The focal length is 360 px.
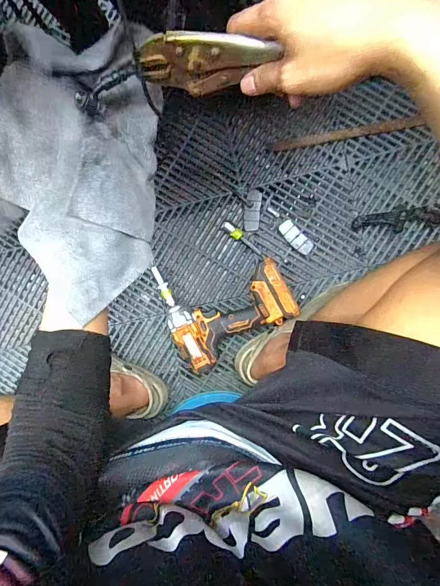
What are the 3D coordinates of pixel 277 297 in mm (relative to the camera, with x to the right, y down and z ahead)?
(93, 8, 633)

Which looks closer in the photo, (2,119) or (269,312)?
(2,119)

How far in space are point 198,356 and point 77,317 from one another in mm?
316

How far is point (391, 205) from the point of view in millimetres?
703

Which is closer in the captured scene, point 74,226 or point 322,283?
point 74,226

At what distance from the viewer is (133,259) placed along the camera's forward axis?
408mm

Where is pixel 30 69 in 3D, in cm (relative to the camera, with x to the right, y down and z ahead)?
(-18.8, -22.0, 34.9)

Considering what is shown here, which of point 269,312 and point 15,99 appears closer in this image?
point 15,99

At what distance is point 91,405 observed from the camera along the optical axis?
1.162ft

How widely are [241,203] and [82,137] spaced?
0.39 meters

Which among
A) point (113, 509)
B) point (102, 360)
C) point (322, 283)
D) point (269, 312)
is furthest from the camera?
point (322, 283)

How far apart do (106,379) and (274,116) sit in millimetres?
572

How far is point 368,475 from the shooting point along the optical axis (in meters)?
0.34

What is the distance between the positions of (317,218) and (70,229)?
48.0cm

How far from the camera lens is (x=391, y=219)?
689 millimetres

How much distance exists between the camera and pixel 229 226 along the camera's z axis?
684 mm

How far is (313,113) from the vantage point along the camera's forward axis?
0.69 meters

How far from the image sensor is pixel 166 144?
68.6 centimetres

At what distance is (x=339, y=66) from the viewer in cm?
26.6

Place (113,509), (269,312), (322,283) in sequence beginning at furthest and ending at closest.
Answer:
1. (322,283)
2. (269,312)
3. (113,509)

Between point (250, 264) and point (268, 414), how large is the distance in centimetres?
35.5

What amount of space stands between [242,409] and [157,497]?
5.29 inches

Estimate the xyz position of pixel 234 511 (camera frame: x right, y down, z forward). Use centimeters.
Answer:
(1.0, 17.8, 29.2)
